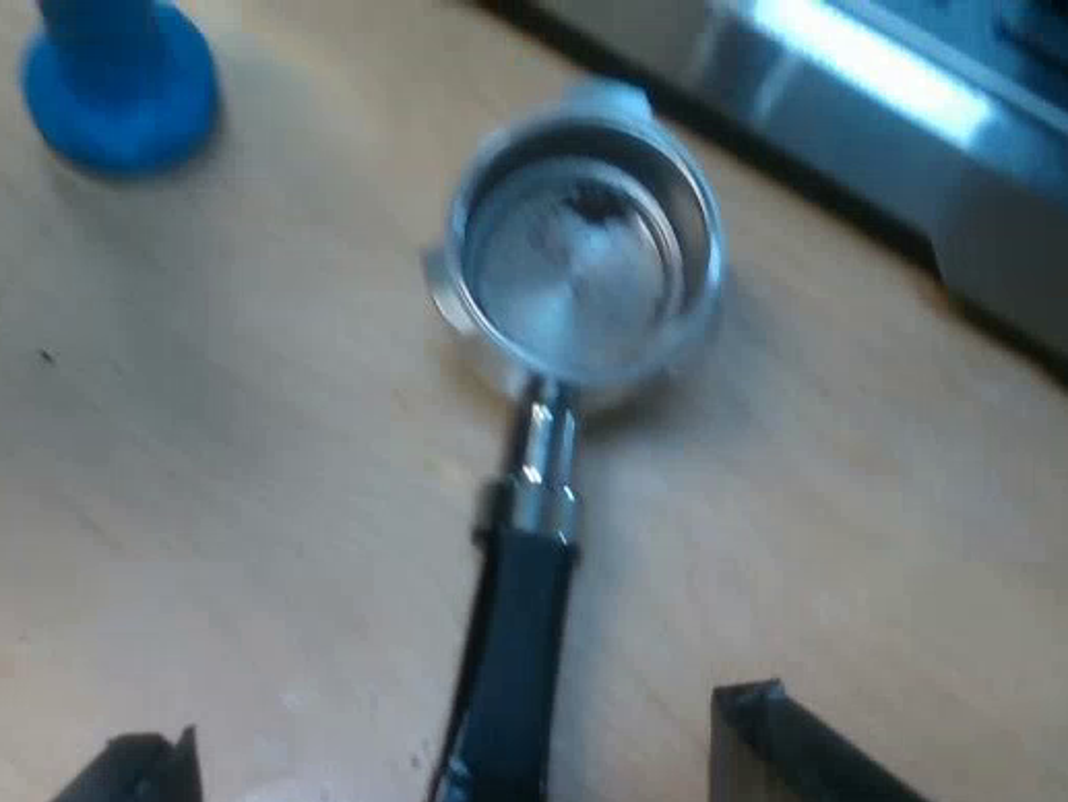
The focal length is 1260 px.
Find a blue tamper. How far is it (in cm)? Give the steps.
Pixel: (120, 87)
Edge pixels: (23, 87), (215, 87)
Span in the image = 215 - 23 = 192 px
Physical span ≈ 4.9 cm
Depth = focal length * physical span / span in the image = 1260 * 4.9 / 192 = 32.2 cm
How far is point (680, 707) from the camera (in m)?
0.31
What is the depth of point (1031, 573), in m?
0.32
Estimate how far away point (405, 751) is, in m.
0.30
